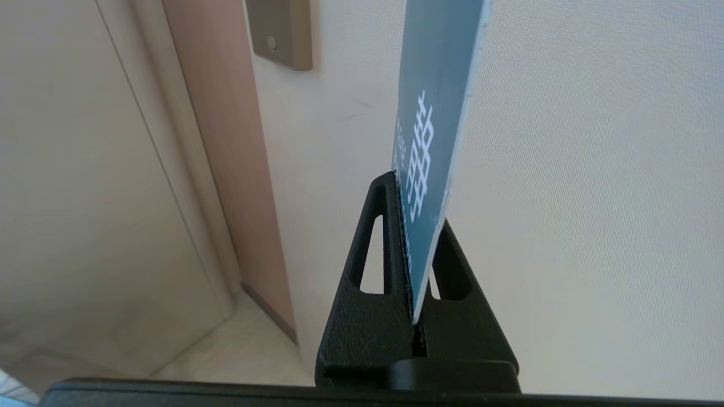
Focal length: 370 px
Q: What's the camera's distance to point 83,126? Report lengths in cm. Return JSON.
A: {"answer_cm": 60.1}
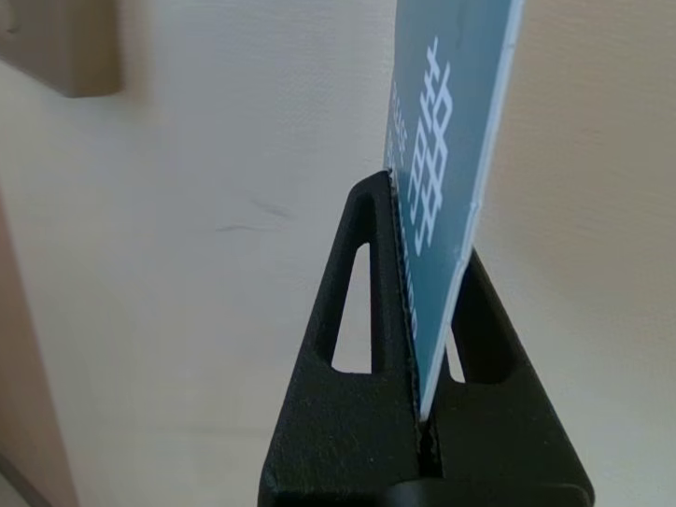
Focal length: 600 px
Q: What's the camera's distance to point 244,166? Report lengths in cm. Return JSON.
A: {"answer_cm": 21.0}
